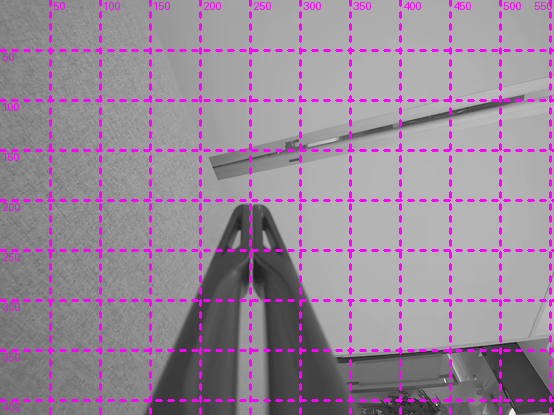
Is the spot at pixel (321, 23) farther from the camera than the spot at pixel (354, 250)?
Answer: No
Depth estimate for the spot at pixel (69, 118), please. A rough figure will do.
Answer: Approx. 17 cm
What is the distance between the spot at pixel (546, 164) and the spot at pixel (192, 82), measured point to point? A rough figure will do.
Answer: Approx. 93 cm
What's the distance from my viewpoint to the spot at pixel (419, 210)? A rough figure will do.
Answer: Approx. 86 cm
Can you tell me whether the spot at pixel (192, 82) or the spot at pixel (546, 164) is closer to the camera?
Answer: The spot at pixel (192, 82)
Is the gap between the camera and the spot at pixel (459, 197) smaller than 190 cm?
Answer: Yes
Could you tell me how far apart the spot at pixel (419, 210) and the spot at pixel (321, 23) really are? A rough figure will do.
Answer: Approx. 57 cm
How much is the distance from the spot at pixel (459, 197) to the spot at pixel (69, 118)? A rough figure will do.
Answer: Approx. 93 cm
